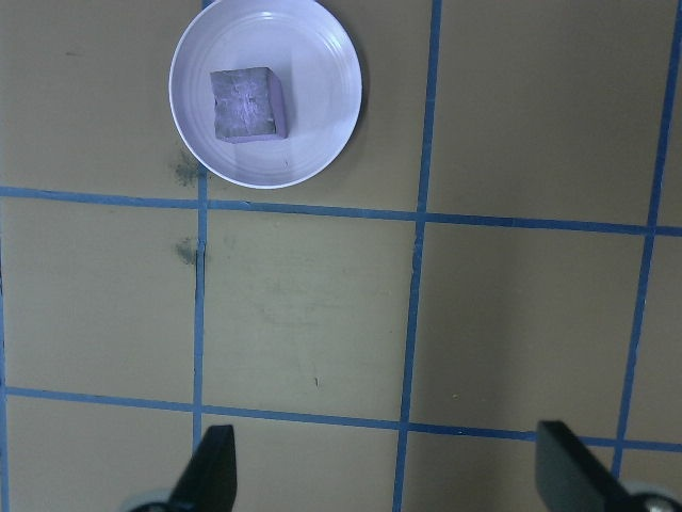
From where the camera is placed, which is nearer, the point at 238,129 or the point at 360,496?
the point at 238,129

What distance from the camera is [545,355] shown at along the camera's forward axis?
1.776ft

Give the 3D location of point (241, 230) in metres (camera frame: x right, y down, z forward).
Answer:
(-0.118, -0.025, 0.548)

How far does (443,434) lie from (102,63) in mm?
560

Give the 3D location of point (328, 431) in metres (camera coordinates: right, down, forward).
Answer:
(-0.021, 0.206, 0.569)

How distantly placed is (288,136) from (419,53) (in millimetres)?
161

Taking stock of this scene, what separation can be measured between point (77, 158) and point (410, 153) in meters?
0.37

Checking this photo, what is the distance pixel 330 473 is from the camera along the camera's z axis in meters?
0.57

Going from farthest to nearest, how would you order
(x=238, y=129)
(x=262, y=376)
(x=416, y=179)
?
(x=262, y=376)
(x=416, y=179)
(x=238, y=129)

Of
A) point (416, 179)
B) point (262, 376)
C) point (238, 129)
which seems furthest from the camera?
point (262, 376)

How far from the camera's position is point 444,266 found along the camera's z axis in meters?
0.54

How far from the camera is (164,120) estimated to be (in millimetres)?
539

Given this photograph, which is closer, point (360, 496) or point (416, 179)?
point (416, 179)

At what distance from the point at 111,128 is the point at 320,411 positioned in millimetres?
394

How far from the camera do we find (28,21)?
0.54 m

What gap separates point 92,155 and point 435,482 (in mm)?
538

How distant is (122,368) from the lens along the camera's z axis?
57.7 centimetres

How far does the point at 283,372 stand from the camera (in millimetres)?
565

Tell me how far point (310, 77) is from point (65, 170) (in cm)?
29.5

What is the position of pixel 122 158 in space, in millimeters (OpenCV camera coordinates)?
(-250, -105, 547)

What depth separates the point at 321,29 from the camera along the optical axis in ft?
1.66

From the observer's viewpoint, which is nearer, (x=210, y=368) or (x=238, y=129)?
(x=238, y=129)

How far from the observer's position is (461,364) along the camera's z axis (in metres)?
0.55
